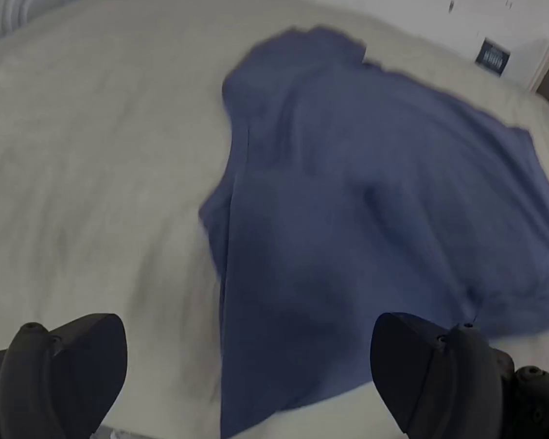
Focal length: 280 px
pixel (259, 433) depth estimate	14.5 cm.
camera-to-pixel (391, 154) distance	29.6 cm.
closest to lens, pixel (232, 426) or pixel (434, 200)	Pixel (232, 426).
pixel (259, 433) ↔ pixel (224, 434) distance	2.3 cm.
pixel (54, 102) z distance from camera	26.5 cm.
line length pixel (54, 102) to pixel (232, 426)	40.8 cm.
